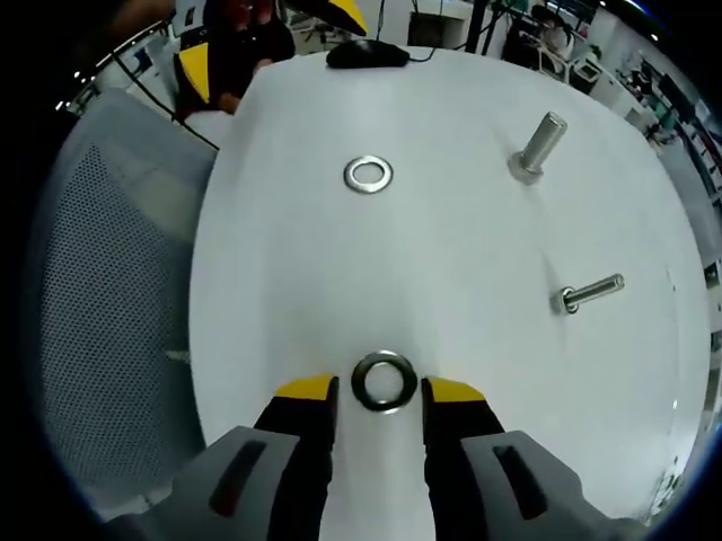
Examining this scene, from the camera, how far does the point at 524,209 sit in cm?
15.4

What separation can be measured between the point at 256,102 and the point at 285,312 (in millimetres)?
264

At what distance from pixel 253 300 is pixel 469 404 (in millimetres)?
133

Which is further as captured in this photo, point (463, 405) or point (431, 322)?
point (431, 322)

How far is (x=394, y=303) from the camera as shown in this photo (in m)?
0.136

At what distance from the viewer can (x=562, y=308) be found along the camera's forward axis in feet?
0.394

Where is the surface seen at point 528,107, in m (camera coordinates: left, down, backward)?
(-0.211, -0.223, -0.205)

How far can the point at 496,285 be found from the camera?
13.7cm

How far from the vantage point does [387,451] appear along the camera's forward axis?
0.110 meters

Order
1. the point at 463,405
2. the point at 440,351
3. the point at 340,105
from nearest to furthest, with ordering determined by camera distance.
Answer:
the point at 463,405
the point at 440,351
the point at 340,105

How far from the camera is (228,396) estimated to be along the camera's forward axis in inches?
4.75

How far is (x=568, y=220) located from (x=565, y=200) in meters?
0.024

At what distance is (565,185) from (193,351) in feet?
1.147

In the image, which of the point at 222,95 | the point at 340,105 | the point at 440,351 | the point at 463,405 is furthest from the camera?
the point at 222,95

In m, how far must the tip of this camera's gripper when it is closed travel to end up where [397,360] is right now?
0.019

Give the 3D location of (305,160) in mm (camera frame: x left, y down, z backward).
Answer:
(52, -92, -172)

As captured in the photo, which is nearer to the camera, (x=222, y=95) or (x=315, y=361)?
(x=315, y=361)

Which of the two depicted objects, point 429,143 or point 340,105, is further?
point 340,105

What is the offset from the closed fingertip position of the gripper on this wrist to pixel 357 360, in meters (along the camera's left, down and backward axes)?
(0.011, -0.014, -0.002)

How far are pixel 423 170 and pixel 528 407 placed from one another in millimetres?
184

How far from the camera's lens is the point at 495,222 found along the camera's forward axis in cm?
15.1

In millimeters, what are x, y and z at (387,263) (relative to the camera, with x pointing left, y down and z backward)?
(-11, -7, -144)

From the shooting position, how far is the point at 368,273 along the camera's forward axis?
0.467ft

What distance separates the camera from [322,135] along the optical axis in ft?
0.594

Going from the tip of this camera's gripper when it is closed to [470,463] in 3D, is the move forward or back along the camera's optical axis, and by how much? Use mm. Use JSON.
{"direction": "back", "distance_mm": 82}

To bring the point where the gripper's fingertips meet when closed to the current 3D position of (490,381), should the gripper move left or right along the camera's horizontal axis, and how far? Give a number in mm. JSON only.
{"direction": "right", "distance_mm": 68}

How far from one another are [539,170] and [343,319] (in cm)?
19.6
